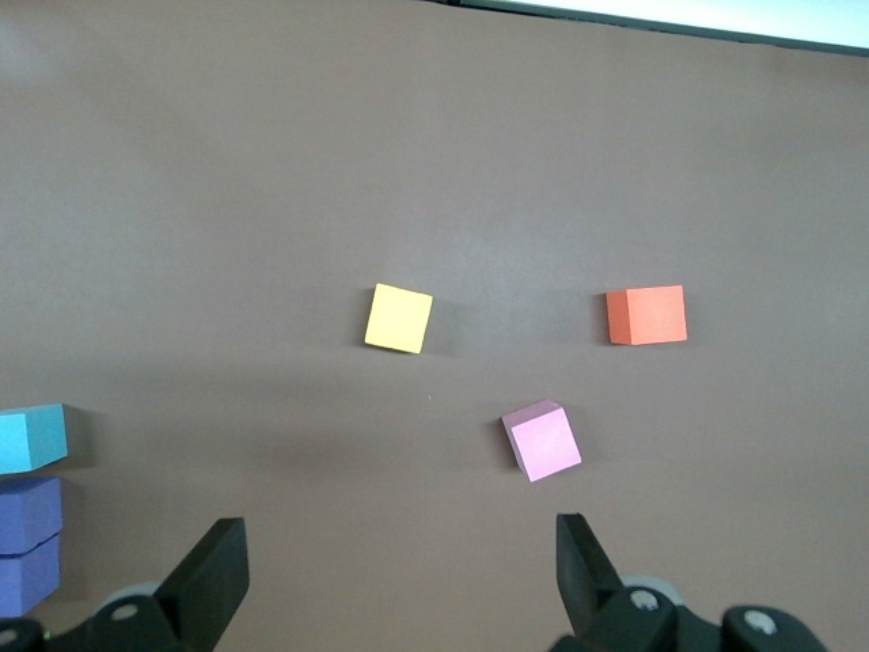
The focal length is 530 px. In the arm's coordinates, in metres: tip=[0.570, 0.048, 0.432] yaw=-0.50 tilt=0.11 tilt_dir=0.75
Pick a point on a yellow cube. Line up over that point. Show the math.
Yellow cube: at (399, 311)
Spot straight below the gripper: (412, 375)
Gap right in the image ≈ -0.012 m
Gap up in the image ≈ 0.071 m
Image right, in the arm's axes = (cos(yaw), sin(yaw)) = (cos(-0.50), sin(-0.50)) = (0.878, -0.479)
Image up, in the arm's axes = (-sin(yaw), cos(yaw)) = (0.479, 0.878)
Move = gap right × image right + gap up × image up = -0.012 × (0.878, -0.479) + 0.071 × (0.479, 0.878) = (0.023, 0.068) m
New position = tip + move = (0.570, 0.048) + (0.023, 0.068) = (0.593, 0.116) m
Distance to move = √(0.023² + 0.068²) = 0.072 m
Lined up to begin with (within 0.02 m)? 0.072 ≥ 0.02, so no
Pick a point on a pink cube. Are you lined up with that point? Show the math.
Pink cube: at (538, 428)
Spot straight below the gripper: (412, 375)
Gap right in the image ≈ 0.132 m
Gap up in the image ≈ -0.052 m
Image right, in the arm's axes = (cos(yaw), sin(yaw)) = (cos(-0.50), sin(-0.50)) = (0.878, -0.479)
Image up, in the arm's axes = (-sin(yaw), cos(yaw)) = (0.479, 0.878)
Move = gap right × image right + gap up × image up = 0.132 × (0.878, -0.479) + (-0.052) × (0.479, 0.878) = (0.091, -0.109) m
New position = tip + move = (0.570, 0.048) + (0.091, -0.109) = (0.661, -0.061) m
Distance to move = √(0.091² + (-0.109)²) = 0.142 m
Lined up (within 0.02 m)? 0.142 ≥ 0.02, so no
